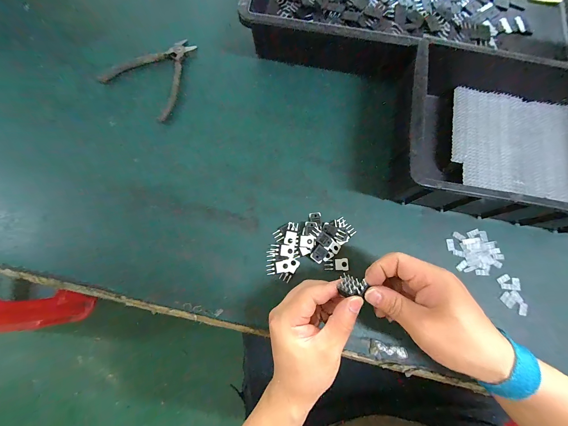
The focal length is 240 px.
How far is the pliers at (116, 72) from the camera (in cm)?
37.0
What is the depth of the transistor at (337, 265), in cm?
31.0
